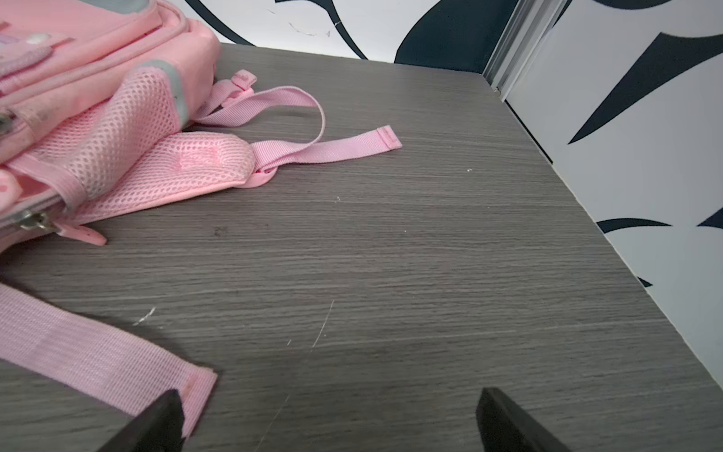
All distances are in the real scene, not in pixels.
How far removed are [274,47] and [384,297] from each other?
1.123ft

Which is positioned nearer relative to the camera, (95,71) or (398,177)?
(95,71)

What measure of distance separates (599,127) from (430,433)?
0.355 m

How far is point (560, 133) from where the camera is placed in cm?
38.7

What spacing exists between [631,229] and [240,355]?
0.365 m

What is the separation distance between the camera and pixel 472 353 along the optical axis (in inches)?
6.98

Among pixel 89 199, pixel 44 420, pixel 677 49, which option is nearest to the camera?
pixel 44 420

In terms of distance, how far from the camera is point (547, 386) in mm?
177

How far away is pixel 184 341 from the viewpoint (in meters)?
0.143

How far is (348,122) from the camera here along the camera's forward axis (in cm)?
29.1

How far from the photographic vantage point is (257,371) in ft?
0.469

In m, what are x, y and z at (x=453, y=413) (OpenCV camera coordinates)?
(0.045, 0.088, 0.155)

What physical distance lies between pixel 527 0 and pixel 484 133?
18.5cm

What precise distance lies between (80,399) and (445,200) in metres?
0.251

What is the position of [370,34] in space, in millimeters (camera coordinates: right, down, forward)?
(10, -228, 393)

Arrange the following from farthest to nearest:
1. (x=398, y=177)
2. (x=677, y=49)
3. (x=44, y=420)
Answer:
(x=677, y=49) > (x=398, y=177) > (x=44, y=420)

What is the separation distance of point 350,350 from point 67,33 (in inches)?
10.70

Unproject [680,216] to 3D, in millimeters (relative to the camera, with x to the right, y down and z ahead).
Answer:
(275, -7, 290)

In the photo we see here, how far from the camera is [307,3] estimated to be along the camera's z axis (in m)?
0.359

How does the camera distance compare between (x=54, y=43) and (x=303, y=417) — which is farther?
(x=54, y=43)

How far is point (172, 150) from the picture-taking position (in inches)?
7.75

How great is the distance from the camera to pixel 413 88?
36.8cm

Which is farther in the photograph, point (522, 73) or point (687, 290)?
point (522, 73)
